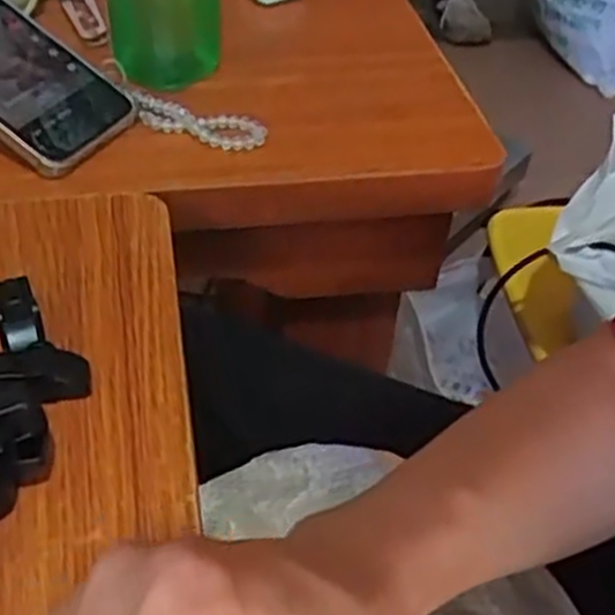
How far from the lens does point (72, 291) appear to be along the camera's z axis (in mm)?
406

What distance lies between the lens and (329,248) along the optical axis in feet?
1.82

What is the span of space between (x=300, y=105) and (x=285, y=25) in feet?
0.35

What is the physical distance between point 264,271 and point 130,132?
12.4 centimetres

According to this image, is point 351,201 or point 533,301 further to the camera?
point 533,301

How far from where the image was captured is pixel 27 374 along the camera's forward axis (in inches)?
13.73

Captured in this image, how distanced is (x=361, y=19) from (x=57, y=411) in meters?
0.39

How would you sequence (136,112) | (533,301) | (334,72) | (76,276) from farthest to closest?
(533,301), (334,72), (136,112), (76,276)

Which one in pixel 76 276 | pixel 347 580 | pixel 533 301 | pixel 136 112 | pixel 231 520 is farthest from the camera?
pixel 533 301

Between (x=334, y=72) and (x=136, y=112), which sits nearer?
(x=136, y=112)

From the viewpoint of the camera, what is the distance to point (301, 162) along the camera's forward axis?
0.49m

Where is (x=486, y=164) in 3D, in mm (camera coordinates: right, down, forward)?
(103, -83, 509)

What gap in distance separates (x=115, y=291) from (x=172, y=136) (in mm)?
133

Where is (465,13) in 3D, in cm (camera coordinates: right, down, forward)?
(31.4, -58.6, 172.0)

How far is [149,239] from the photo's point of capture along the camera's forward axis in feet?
1.42

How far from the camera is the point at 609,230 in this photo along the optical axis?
0.74 meters

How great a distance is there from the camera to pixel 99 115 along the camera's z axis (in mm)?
571

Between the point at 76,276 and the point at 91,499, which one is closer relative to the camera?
the point at 91,499

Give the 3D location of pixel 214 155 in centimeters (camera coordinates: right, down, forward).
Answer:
(-5.4, -8.8, 49.3)

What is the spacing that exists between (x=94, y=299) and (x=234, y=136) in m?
0.15

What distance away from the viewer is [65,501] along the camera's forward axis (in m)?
0.33

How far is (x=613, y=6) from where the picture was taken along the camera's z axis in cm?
157.1

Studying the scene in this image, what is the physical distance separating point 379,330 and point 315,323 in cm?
4.7
